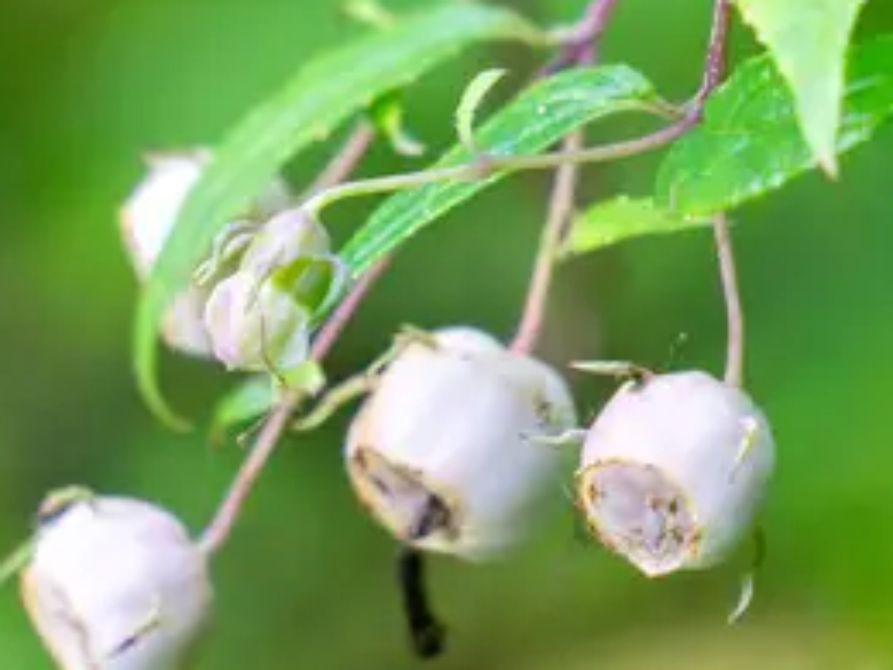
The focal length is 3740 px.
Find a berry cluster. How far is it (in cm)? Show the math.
Pixel: (400, 451)
Opposite edges: (42, 506), (764, 424)
Apparent size = sqrt((764 - 42)**2 + (506 - 424)**2) = 727 px
True size ~ 3.4 cm
Depth = focal length * true size / apparent size = 3740 * 3.4 / 727 = 17.5 cm
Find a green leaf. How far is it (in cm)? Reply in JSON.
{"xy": [874, 97], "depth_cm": 16.8}
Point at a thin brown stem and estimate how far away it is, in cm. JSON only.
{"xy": [578, 139], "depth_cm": 19.6}
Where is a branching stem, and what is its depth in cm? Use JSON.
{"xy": [358, 152], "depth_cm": 19.3}
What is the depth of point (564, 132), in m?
0.169
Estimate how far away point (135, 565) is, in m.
0.184
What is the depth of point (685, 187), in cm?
16.8
